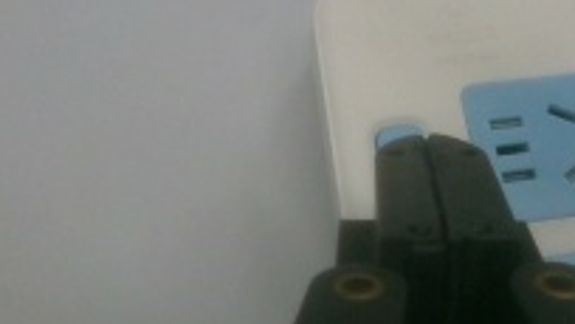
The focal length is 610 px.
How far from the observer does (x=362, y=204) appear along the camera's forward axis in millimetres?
133

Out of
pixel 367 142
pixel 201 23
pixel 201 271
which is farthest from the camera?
pixel 201 23

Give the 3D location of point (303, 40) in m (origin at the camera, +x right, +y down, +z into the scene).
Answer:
(0.005, -0.035, 0.179)

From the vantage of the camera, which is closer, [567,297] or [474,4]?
[567,297]

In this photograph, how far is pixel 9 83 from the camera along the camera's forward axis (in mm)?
178

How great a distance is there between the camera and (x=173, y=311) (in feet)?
0.515

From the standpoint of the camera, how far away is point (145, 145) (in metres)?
0.171

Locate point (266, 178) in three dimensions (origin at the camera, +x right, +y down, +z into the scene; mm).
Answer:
(-5, 4, 166)

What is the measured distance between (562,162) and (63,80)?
13.4 centimetres

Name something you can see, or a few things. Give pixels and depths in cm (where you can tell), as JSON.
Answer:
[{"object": "small blue switch", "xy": [396, 136]}, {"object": "white power strip", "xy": [452, 32], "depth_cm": 14.6}]

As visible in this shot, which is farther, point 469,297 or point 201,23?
point 201,23

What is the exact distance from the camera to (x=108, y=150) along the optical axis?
0.171 meters

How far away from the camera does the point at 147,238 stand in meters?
0.163

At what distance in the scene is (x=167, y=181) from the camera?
0.167m

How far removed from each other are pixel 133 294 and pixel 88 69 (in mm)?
64

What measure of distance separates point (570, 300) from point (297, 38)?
0.127 m

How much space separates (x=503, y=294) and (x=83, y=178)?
125 millimetres

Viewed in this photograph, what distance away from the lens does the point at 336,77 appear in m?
0.143
